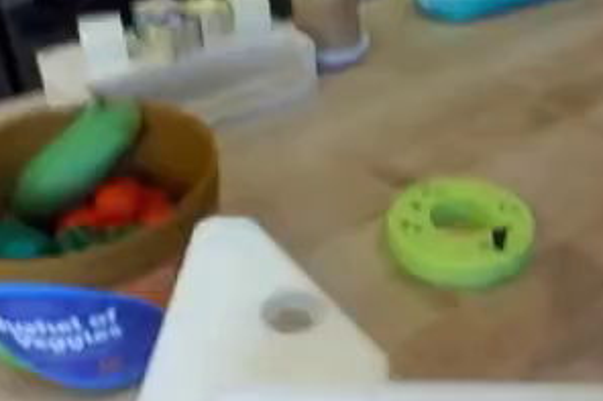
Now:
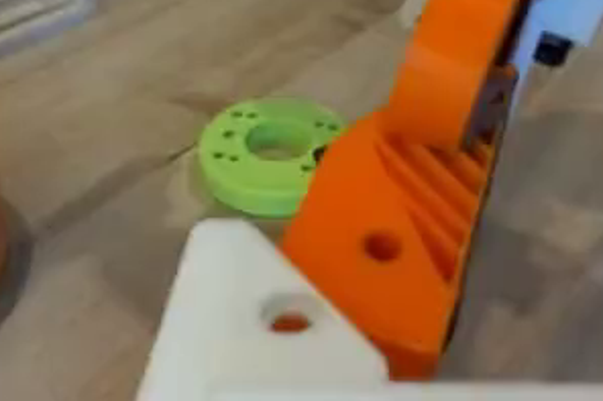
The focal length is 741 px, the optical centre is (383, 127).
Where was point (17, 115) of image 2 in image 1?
[241, 174]
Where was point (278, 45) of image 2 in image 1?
[471, 133]
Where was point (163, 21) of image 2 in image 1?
[372, 104]
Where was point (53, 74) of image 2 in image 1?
[274, 143]
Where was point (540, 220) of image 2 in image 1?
out of view
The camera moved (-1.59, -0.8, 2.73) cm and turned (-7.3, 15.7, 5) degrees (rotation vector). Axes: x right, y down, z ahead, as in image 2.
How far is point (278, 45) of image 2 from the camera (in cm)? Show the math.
Same point in image 1: (471, 133)
Lens distortion: small
With the camera's turn undone = (471, 133) rotated by (7.3, -15.7, -5) degrees = (262, 39)
Shift in x = 262 - 278 = -16 px
Pixels from centre = 262 - 383 = -121 px
Depth = (focal length * move right - pixels from centre * move ahead) / shift = (741 * (-1.59) - (-121) * 2.73) / (-16) = (-1178.19 - (-330.33)) / (-16) = -847.86 / (-16) = 53.0 cm
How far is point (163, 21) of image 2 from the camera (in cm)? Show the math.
Same point in image 1: (372, 104)
Lens distortion: small
With the camera's turn undone = (372, 104) rotated by (7.3, -15.7, -5) degrees = (155, 15)
Shift in x = 155 - 163 = -8 px, too small to triangulate
Depth ≈ 55.3 cm
